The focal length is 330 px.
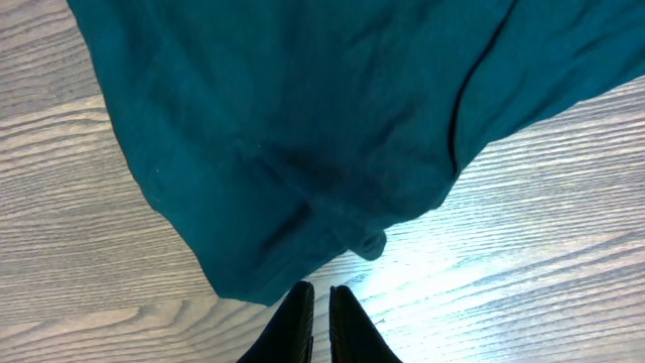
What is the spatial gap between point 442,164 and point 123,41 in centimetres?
21.2

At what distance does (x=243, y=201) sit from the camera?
225 millimetres

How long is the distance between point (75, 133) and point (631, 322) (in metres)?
0.413

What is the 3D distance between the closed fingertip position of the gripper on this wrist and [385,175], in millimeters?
130

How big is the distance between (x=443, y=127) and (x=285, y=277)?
150 mm

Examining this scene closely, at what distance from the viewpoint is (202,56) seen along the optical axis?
7.83 inches

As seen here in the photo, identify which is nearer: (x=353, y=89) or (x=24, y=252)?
(x=353, y=89)

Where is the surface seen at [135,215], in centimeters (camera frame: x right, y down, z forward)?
(-13.8, 2.4, 23.8)

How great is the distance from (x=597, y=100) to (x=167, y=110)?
10.29 inches

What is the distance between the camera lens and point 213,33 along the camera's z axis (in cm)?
19.5

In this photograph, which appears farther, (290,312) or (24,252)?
(24,252)

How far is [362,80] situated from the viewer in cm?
19.6

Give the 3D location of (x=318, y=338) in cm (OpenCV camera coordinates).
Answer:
(-0.4, 12.4, 25.9)

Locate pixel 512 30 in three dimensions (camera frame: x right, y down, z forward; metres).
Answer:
(0.105, -0.084, 0.180)

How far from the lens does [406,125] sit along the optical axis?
201 mm

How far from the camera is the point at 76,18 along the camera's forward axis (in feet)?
0.648

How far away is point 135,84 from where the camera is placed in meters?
0.206

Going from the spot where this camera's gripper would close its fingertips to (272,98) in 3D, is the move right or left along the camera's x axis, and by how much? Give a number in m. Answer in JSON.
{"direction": "left", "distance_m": 0.031}

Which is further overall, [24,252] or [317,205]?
[24,252]

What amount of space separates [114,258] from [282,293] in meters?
0.133

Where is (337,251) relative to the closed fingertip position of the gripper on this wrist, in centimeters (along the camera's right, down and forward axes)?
(1.0, 1.5, 13.5)

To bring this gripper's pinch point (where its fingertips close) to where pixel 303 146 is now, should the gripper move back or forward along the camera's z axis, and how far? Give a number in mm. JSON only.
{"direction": "forward", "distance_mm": 117}

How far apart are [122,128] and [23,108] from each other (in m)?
0.072

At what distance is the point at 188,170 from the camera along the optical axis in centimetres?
22.0

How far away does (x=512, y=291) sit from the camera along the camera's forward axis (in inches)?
9.18

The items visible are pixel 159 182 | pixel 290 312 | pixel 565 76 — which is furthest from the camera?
pixel 159 182

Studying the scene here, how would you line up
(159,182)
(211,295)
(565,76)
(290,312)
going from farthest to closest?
1. (211,295)
2. (159,182)
3. (565,76)
4. (290,312)
